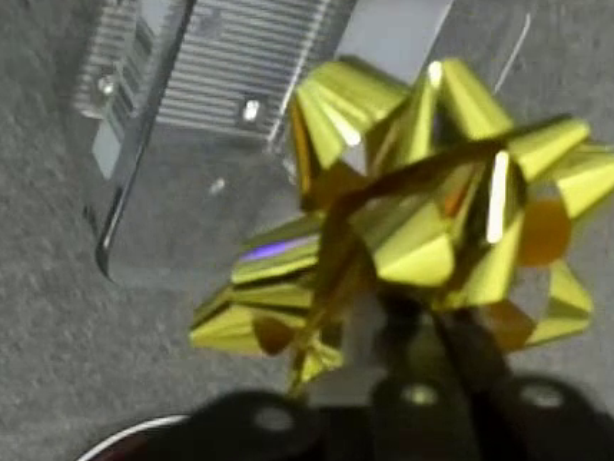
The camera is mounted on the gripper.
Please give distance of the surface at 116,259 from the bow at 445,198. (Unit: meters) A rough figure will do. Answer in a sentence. The real-world distance between the surface at 116,259 and the bow at 445,198 is approximately 0.21 m.
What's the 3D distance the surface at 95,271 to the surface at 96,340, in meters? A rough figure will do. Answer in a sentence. The segment joining the surface at 95,271 and the surface at 96,340 has a length of 0.03 m.
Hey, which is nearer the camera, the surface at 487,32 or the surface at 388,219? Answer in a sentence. Of the surface at 388,219 and the surface at 487,32, the one nearer the lens is the surface at 388,219.
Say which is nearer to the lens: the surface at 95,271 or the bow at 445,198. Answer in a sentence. Of the two, the surface at 95,271 and the bow at 445,198, the one nearest the camera is the bow at 445,198.
